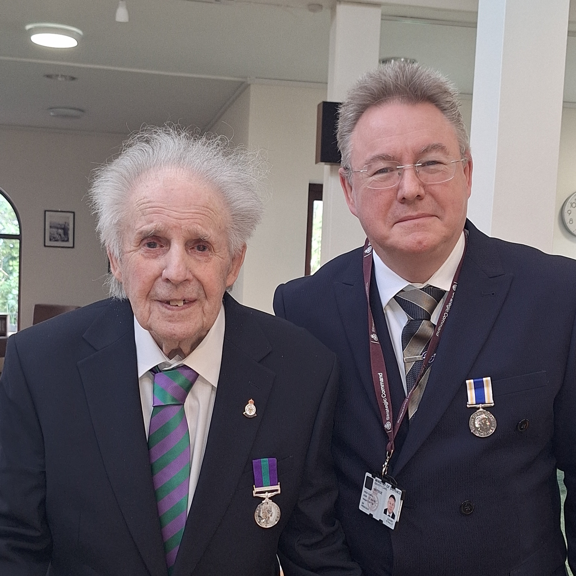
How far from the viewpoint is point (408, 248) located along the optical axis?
5.39ft

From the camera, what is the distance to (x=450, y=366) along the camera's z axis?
1.62m

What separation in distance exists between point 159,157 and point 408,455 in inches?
36.3

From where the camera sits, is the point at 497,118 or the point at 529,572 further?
the point at 497,118

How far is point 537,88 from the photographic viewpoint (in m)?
2.99

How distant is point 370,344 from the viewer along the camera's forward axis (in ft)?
5.67

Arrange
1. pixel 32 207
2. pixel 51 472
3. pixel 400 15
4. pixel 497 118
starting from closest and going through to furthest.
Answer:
pixel 51 472 → pixel 497 118 → pixel 400 15 → pixel 32 207

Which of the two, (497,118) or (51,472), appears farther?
(497,118)

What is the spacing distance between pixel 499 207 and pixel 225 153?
5.42 feet

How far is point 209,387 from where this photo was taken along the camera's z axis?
1.67 meters

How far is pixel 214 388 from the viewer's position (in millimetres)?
1670

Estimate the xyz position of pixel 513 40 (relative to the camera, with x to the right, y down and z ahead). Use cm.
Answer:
(100, -110, 296)

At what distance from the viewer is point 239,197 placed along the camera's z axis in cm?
164

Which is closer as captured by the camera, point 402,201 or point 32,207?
point 402,201

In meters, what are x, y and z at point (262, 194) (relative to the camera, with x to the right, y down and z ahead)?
(-0.07, -0.25, 1.82)

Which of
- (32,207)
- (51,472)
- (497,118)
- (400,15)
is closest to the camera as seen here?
(51,472)

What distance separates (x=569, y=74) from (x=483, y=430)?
556cm

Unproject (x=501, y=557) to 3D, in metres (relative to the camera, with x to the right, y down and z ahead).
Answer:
(0.51, 0.64, 1.59)

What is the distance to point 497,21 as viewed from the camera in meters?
3.01

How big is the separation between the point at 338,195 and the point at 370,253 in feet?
7.18

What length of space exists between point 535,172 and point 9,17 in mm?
3931

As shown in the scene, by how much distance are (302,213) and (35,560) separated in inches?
211

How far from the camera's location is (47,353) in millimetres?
1563
